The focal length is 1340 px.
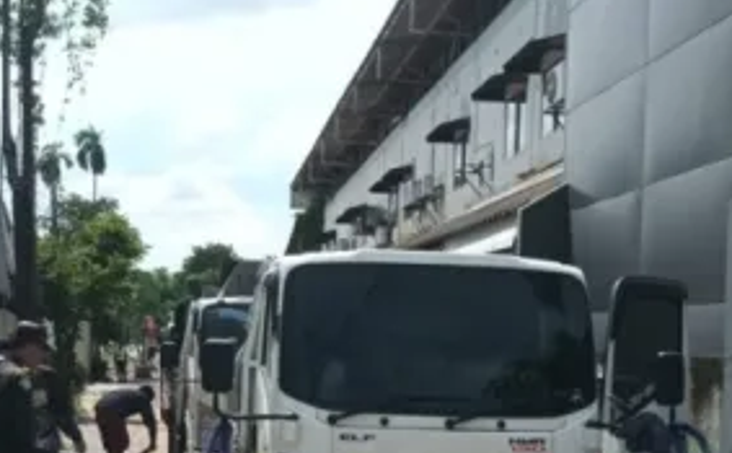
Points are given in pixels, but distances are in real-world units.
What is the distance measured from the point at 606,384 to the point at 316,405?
1737 mm

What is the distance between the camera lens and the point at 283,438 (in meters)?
6.89

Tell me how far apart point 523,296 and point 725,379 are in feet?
5.49

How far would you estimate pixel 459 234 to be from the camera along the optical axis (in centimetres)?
2187

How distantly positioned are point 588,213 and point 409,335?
6.36 metres

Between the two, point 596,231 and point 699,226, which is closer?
point 699,226

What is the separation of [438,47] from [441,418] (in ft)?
85.9

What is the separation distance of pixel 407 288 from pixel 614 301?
3.69 feet

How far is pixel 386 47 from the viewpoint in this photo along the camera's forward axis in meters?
33.6

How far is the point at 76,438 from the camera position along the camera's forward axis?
9280mm

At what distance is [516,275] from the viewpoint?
24.2ft

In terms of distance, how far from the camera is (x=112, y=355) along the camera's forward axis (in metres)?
50.3

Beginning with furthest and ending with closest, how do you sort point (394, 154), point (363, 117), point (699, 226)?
point (363, 117)
point (394, 154)
point (699, 226)

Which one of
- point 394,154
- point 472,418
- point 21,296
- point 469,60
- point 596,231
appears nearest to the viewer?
point 472,418

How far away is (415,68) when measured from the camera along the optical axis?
3516 cm

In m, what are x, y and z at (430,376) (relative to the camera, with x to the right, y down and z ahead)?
(0.34, 0.79, 7.00)

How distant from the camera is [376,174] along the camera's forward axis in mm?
38698

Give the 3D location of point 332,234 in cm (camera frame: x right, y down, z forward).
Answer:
(-124, 31, 4952)

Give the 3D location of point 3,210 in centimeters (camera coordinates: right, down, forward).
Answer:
(-599, -25, 2213)

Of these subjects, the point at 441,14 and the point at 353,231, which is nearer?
the point at 441,14

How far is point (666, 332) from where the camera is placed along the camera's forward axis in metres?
10.00

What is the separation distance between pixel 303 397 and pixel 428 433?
68 cm

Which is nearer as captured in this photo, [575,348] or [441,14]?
[575,348]
